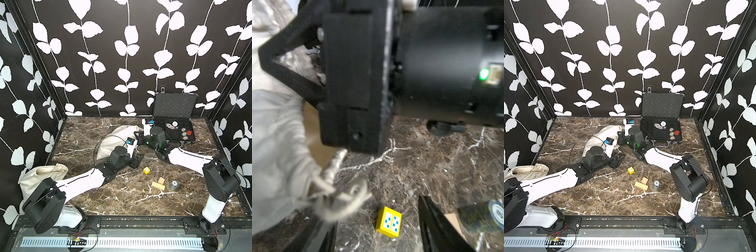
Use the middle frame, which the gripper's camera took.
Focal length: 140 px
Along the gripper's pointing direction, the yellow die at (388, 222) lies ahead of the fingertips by 6.3cm.
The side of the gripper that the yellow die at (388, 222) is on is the right.
